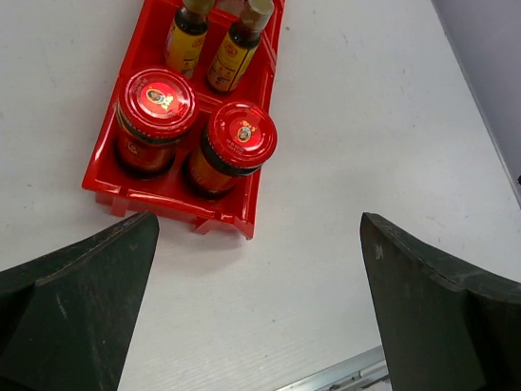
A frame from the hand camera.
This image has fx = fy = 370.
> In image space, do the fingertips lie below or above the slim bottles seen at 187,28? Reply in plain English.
The fingertips appear below the slim bottles seen at 187,28 in the photo.
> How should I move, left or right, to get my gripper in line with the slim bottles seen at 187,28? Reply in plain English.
Left, as far as I can tell.
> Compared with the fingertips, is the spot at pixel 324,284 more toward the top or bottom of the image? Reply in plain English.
The spot at pixel 324,284 is nearer the bottom of the image than the fingertips.
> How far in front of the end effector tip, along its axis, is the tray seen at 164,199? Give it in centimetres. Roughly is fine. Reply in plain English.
The tray seen at 164,199 is 12 centimetres ahead.
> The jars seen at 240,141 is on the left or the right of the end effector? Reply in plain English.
That's left.
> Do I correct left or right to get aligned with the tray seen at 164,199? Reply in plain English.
Left, that's it.
